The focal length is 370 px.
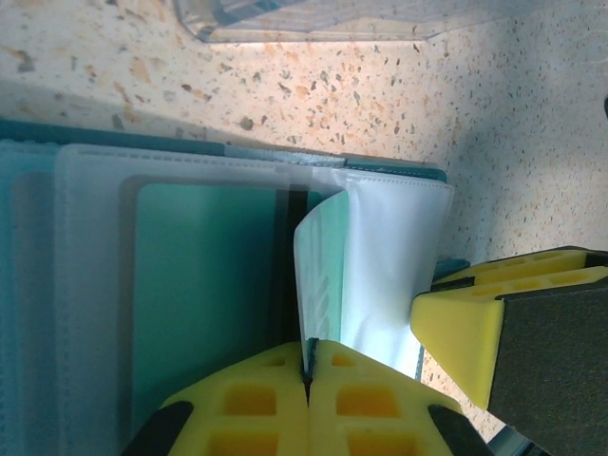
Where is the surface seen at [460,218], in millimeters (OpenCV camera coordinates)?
(74, -4, 175)

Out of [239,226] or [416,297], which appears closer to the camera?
[239,226]

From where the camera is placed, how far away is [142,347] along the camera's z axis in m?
0.081

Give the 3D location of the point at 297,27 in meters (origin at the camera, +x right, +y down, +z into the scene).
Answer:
(-0.002, -0.055, 0.100)

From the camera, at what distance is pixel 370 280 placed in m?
0.127

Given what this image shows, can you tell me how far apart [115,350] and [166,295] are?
0.049 feet

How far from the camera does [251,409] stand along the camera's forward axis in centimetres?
7.0

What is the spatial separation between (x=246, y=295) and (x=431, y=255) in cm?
8.3

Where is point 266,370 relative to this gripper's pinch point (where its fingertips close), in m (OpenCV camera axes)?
(-0.009, -0.005, -0.019)

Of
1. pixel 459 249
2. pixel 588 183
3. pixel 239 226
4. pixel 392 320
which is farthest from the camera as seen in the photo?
pixel 588 183

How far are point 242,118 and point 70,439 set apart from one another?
81 mm

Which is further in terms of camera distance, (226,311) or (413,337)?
(413,337)

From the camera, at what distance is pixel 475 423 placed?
9.11 inches

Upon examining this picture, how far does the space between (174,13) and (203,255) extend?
2.11 inches

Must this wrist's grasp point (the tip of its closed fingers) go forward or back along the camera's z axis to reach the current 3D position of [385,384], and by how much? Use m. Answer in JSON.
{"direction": "back", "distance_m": 0.024}

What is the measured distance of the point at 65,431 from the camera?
0.245ft

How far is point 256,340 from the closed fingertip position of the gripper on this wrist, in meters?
0.017

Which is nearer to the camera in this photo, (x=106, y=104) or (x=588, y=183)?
(x=106, y=104)

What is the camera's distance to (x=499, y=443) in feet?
0.841

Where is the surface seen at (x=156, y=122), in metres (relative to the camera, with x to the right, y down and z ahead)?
(-0.032, -0.023, 0.080)

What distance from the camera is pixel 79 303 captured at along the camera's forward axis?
73 millimetres

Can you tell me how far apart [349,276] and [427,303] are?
3.6 centimetres

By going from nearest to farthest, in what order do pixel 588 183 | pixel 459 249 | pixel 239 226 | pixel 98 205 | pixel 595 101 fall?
pixel 98 205 < pixel 239 226 < pixel 459 249 < pixel 595 101 < pixel 588 183

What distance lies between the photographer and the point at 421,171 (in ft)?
0.486

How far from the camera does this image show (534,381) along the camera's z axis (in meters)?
0.107

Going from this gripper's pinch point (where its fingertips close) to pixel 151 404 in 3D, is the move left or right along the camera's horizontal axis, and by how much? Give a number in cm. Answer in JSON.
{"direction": "left", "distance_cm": 3.6}

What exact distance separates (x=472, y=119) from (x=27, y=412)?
18.4 cm
